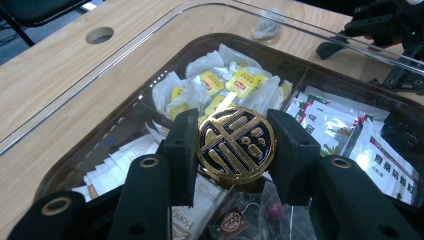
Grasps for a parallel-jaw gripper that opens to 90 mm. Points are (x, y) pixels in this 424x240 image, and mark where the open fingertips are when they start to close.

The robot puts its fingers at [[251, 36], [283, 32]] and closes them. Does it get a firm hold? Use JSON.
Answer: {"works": true}

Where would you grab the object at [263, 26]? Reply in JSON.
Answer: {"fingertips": [[254, 39], [279, 30]]}

